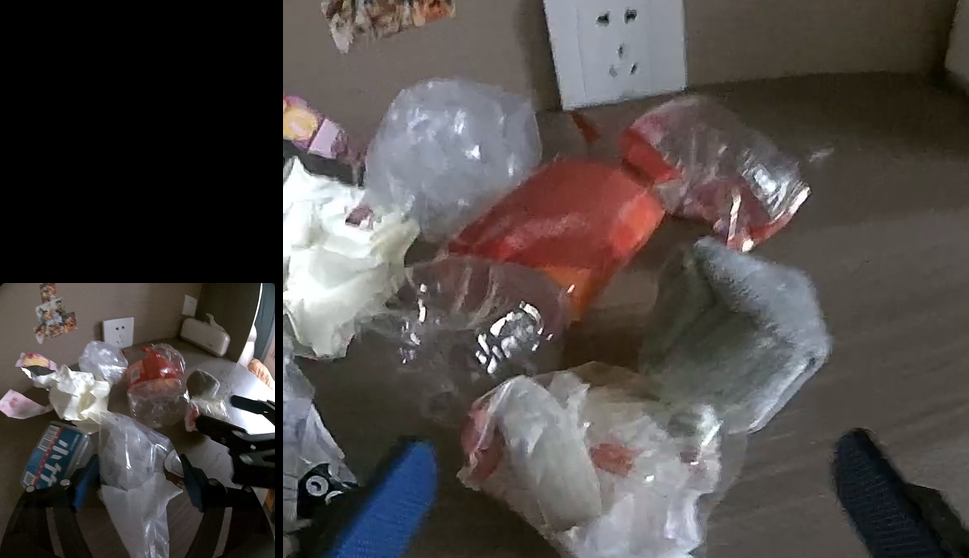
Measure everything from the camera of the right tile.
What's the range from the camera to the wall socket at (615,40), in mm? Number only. 295
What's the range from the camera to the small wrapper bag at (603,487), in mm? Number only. 105
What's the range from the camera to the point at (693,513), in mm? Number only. 110
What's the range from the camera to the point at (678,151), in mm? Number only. 203
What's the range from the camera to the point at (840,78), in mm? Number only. 328
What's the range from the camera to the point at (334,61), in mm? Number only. 275
